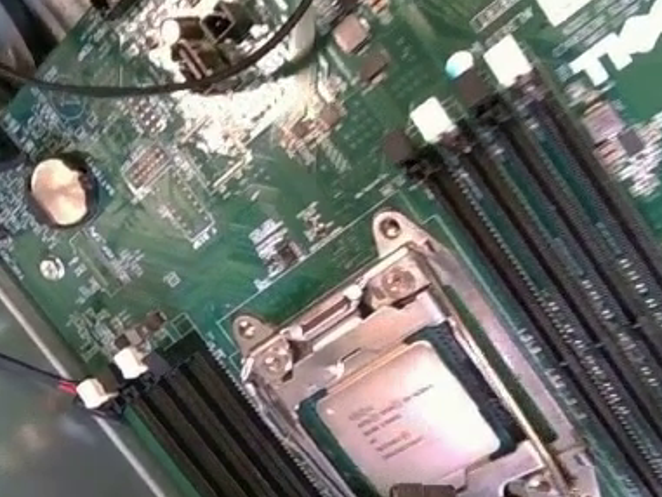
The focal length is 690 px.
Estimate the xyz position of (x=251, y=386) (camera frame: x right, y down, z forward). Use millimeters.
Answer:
(-24, 43, 209)

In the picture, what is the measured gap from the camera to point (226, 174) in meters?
0.198

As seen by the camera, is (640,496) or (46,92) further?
(46,92)

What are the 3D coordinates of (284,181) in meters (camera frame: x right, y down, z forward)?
(-0.013, -0.018, 0.192)

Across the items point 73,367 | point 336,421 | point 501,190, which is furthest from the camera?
point 73,367

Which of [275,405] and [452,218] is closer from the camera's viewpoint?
[452,218]

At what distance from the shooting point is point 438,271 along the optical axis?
181mm

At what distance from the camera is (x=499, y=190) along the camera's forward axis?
167mm

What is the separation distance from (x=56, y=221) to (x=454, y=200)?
12.4 cm

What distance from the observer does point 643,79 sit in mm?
155

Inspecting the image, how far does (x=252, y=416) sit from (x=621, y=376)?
0.363 ft

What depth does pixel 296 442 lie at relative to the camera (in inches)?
8.29

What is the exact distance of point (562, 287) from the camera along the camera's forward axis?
0.553 ft

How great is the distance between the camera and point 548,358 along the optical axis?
0.570ft

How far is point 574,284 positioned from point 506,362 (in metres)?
0.028

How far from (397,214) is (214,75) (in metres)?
0.057

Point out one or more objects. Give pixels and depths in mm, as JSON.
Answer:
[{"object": "socket", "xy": [410, 400], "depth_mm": 187}]

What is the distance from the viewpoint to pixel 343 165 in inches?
7.28
